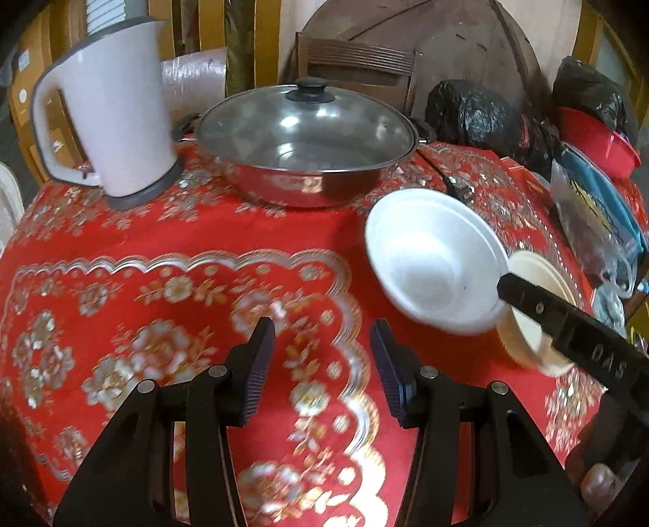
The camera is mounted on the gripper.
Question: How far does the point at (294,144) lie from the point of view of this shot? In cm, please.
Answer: 32.7 cm

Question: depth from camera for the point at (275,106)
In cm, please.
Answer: 29.8 cm

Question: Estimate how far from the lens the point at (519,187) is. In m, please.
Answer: 0.391 m

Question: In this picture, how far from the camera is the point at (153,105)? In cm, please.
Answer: 20.0 cm

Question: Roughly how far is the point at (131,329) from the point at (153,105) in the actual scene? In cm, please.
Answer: 25.0 cm

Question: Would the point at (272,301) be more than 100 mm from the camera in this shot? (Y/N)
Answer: Y

